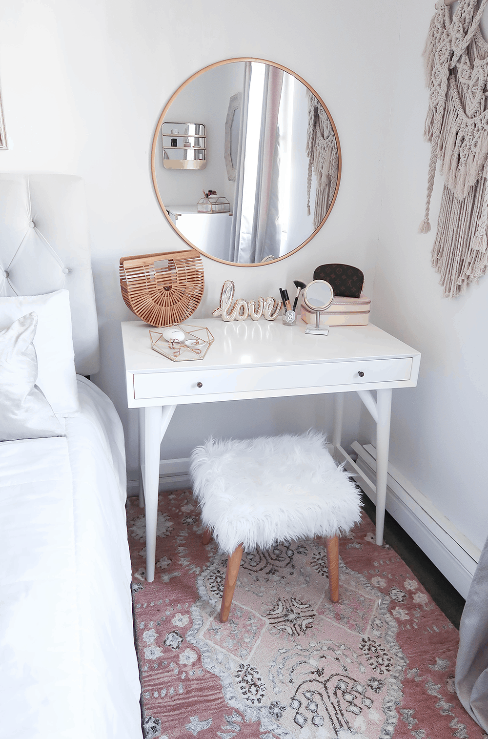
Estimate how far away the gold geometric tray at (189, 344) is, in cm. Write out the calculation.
Edge pixels: (150, 343), (214, 339)
Physical size across the view ≈ 20.2 cm
Size in the image = sqrt((214 - 150)^2 + (343 - 339)^2) = 64 px
Focal length ≈ 520 px
Depth = focal length * physical size / size in the image = 520 * 20.2 / 64 = 164.1 cm
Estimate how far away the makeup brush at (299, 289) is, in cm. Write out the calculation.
Edge pixels: (295, 280), (294, 311)
Physical size across the view ≈ 12.0 cm
Size in the image = sqrt((295 - 294)^2 + (311 - 280)^2) = 31 px
Depth = focal length * physical size / size in the image = 520 * 12.0 / 31 = 201.3 cm
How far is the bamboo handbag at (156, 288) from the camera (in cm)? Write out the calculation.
Edge pixels: (120, 286), (204, 286)
Physical size across the view ≈ 28.7 cm
Size in the image = 204 - 120 = 84 px
Depth = focal length * physical size / size in the image = 520 * 28.7 / 84 = 177.7 cm
